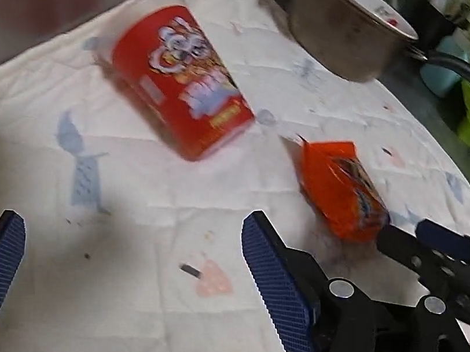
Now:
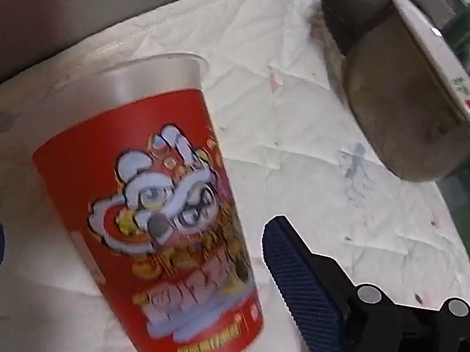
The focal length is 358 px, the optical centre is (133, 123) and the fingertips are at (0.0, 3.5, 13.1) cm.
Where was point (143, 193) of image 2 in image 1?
[173, 43]
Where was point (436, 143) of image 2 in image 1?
[357, 40]
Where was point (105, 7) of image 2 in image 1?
out of view
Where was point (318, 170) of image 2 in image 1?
[278, 73]
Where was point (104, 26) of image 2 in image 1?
out of view
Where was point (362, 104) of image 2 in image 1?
[303, 36]
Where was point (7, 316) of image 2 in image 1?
[106, 152]
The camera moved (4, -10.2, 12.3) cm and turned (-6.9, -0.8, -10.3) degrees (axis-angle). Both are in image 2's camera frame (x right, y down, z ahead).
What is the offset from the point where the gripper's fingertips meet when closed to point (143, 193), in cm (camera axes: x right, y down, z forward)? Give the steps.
Match in image 1: (173, 43)
Lens distortion: small
Without the rotation = (173, 43) rotated by (6.9, 0.8, 10.3) degrees = (198, 6)
Shift in y = 6 − 193 = -187 px
Pixels from centre = 6 − 123 = -117 px
Depth = (focal length × move down − pixels from centre × move ahead) ÷ shift = (358 × (-10.2) − (-117) × 12.3) ÷ (-187) = (-3651.6 − (-1439.1)) ÷ (-187) = -2212.5 ÷ (-187) = 11.8 cm
Right of the camera = (x − centre x) × depth ÷ focal length = (143 − 133) × 11.8 ÷ 358 = 0.3 cm
Down from the camera = (y − centre y) × depth ÷ focal length = (193 − 123) × 11.8 ÷ 358 = 2.3 cm
From the fingertips = (right, down, depth) − fingertips = (0.3, 2.3, 11.8) − (0.0, 3.5, 13.1) = (0.3, -1.2, -1.3) cm
Would the fingertips close on that exact spot? maybe
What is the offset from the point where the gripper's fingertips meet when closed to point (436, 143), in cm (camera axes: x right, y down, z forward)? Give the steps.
Match in image 1: (357, 40)
Lens distortion: too large to triangulate
Estimated depth ≈ 21.4 cm
Right of the camera ≈ 24.9 cm
Down from the camera ≈ 1.6 cm
From the fingertips = (right, down, depth) − fingertips = (24.9, 1.6, 21.4) − (0.0, 3.5, 13.1) = (24.9, -1.9, 8.3) cm
Would the fingertips close on that exact spot? no
